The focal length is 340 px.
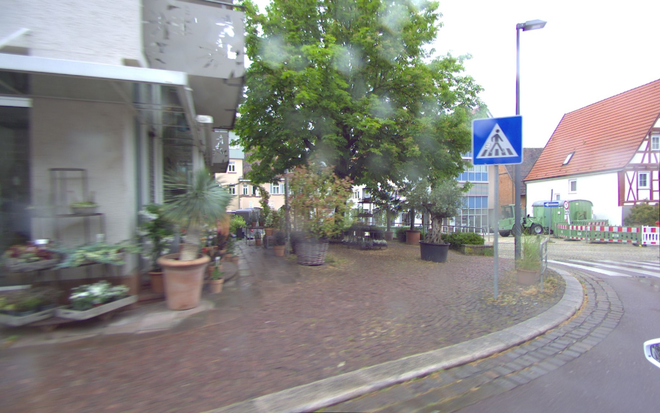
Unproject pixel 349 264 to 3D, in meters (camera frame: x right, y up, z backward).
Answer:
(0.41, -1.25, -8.00)

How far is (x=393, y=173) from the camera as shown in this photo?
11.7 metres

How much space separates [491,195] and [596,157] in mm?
16848

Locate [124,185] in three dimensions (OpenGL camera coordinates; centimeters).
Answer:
(-280, 30, -456)

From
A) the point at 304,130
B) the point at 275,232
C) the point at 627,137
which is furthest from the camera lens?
the point at 627,137

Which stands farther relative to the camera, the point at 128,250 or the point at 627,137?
the point at 627,137

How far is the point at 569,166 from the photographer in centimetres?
3080

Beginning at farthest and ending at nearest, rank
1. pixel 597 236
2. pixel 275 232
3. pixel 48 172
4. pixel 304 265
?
pixel 597 236, pixel 275 232, pixel 304 265, pixel 48 172

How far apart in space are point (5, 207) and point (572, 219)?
28.6 m

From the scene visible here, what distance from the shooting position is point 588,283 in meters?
7.05

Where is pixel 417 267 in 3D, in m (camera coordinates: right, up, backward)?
(2.04, -1.34, -8.09)

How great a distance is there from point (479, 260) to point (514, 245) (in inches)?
99.2

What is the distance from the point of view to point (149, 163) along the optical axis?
6585mm

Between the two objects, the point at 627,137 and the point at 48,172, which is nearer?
the point at 48,172

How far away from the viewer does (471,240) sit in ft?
44.4

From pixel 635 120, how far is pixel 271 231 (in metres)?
30.9

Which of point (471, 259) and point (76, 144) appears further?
point (471, 259)

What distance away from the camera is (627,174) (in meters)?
25.9

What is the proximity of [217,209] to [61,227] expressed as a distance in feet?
6.04

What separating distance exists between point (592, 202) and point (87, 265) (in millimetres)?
34360

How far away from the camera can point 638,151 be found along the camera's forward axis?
25.7 m

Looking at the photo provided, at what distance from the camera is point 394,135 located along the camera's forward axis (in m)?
12.0

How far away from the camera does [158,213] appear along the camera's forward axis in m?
4.87
